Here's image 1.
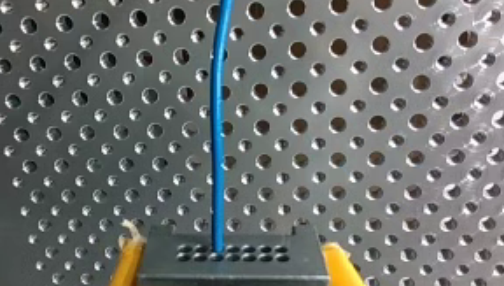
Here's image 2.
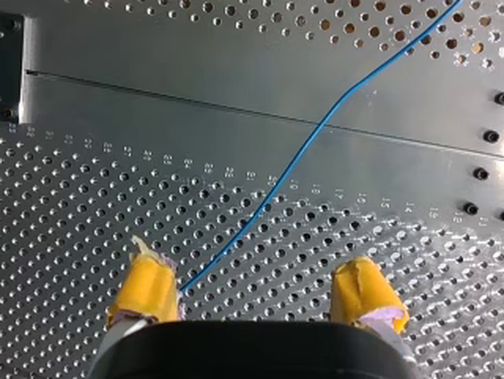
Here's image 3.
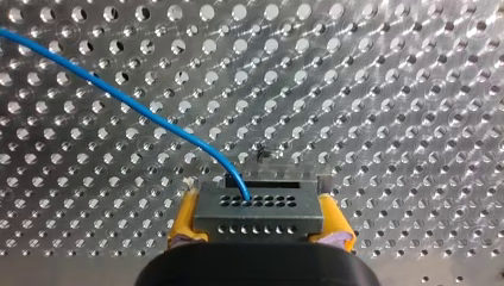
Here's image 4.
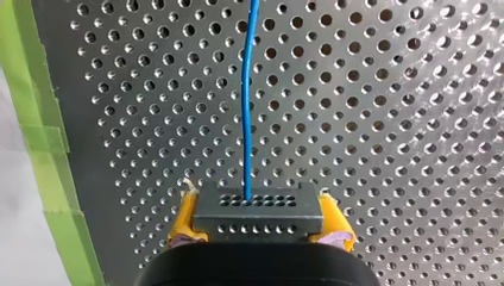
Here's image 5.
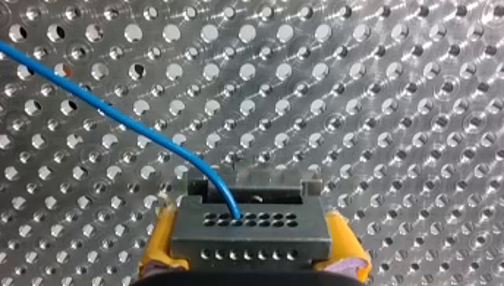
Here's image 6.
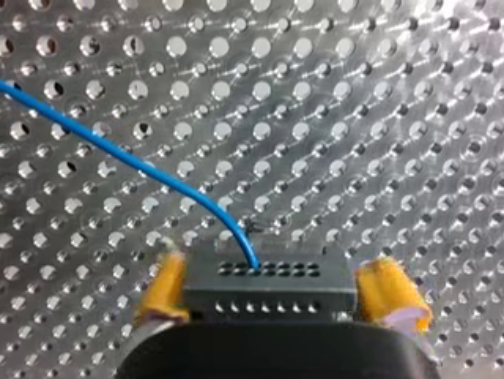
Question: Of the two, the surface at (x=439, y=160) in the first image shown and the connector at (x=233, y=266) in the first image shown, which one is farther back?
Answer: That's the surface at (x=439, y=160) in the first image shown.

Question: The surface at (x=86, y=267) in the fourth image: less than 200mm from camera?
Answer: no

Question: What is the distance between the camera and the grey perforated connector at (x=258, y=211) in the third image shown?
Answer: The camera is 126mm from the grey perforated connector at (x=258, y=211) in the third image shown.

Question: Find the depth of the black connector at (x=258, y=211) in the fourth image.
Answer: I'd estimate 122mm.

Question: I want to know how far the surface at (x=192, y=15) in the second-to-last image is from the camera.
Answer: I'd estimate 232mm.

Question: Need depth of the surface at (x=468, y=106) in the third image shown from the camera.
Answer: It's about 245mm away.

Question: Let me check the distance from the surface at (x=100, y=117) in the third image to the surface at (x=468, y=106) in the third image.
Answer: Roughly 255mm.

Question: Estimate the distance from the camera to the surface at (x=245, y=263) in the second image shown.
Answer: Its depth is about 442mm.

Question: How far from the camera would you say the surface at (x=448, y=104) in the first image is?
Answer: Roughly 273mm.

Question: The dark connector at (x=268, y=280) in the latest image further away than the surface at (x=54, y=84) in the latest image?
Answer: no

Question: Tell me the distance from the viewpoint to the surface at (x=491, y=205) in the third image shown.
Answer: Its depth is about 280mm.

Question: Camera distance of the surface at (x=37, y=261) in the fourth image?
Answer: Estimated at 399mm.

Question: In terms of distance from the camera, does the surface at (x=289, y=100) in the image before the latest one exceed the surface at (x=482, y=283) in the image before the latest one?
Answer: no

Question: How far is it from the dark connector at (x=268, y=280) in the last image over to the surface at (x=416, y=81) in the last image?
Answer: Best guess: 150mm.

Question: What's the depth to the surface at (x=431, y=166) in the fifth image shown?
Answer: About 265mm.

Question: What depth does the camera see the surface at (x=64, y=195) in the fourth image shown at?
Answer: That's 351mm.

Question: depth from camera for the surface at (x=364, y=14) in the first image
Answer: 262mm.

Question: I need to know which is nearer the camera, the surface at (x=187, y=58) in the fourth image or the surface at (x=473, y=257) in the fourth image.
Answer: Should be the surface at (x=187, y=58) in the fourth image.

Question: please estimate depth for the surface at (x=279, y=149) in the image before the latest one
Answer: Roughly 258mm.

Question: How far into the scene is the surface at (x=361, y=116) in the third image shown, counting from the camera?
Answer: Close to 250mm.

